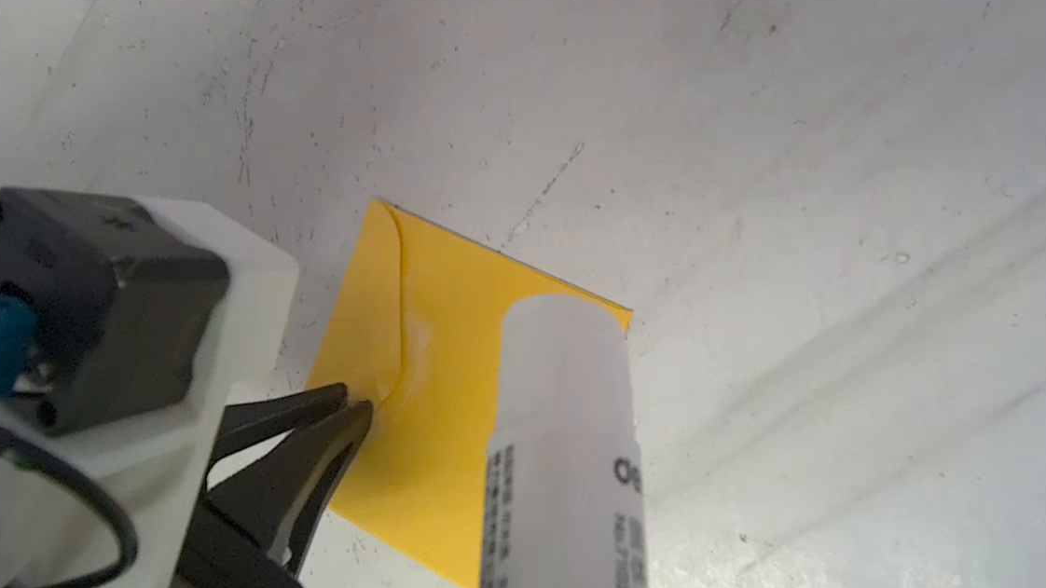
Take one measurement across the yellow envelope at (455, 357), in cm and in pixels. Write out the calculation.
Real size ≈ 12.2 cm
Opposite edges: (372, 535), (504, 255)
Size in the image = √((504 − 372)² + (535 − 255)²) = 310 px
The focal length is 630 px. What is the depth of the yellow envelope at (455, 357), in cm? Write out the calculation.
Distance = focal length × real size ÷ size in the image = 630 × 12.2 ÷ 310 = 24.8 cm
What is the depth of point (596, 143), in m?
0.219
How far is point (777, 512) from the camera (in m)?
0.208
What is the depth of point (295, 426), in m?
0.211
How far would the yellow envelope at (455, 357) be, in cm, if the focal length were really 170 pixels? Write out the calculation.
Distance = focal length × real size ÷ size in the image = 170 × 12.2 ÷ 310 = 6.7 cm
